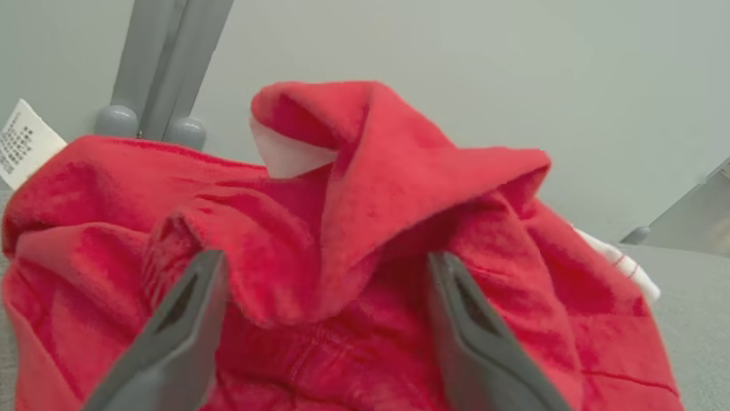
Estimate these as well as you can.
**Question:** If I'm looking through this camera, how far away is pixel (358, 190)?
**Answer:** 11.0 centimetres or so.

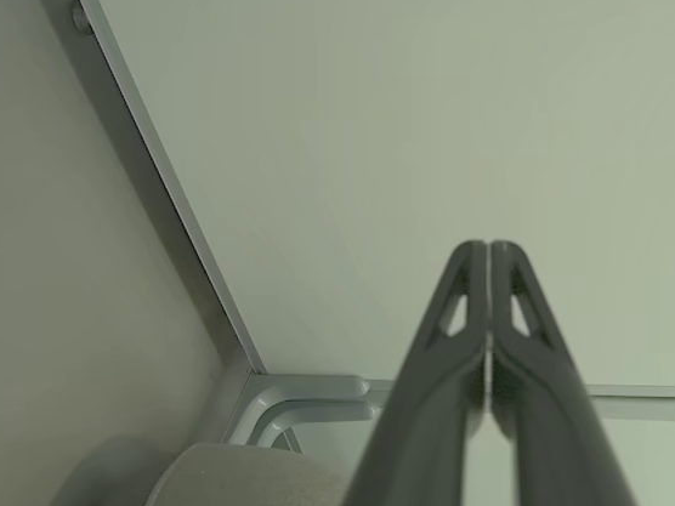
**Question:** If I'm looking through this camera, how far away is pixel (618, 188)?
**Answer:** 59.0 centimetres or so.

